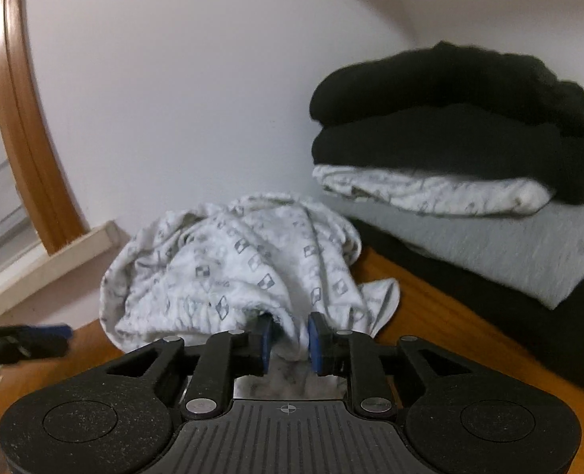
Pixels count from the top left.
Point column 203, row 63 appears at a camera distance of 13.4 in.
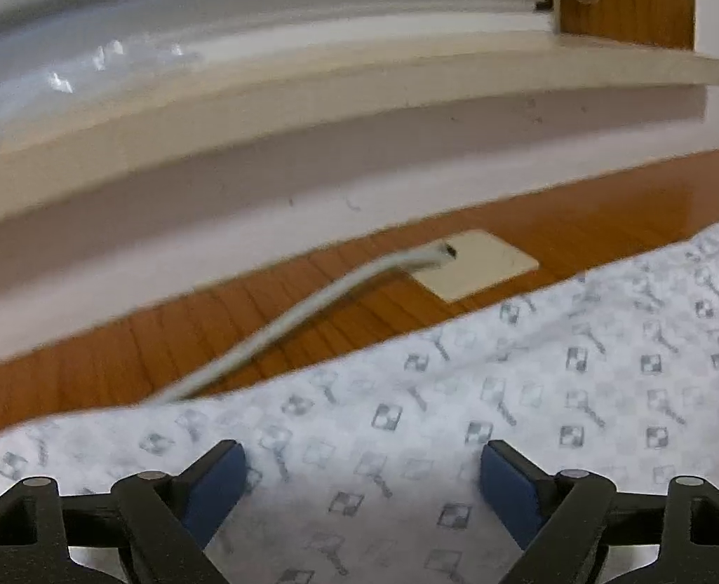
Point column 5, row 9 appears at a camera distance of 8.6 in.
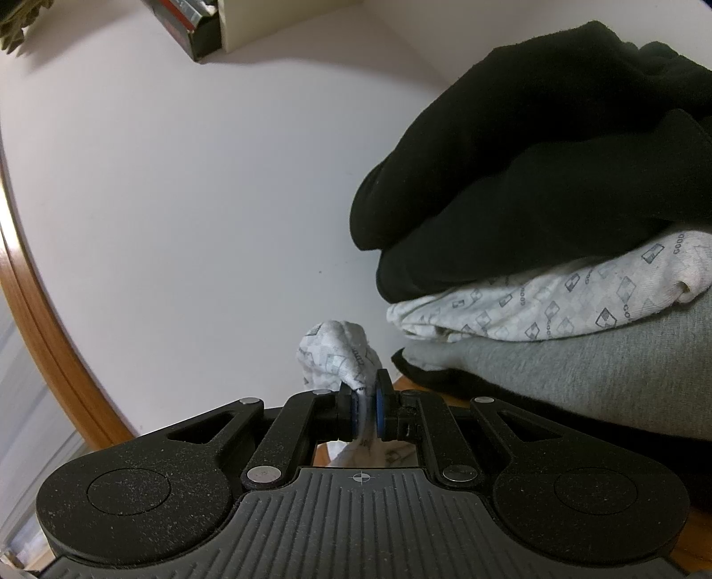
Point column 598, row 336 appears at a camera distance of 4.4 in.
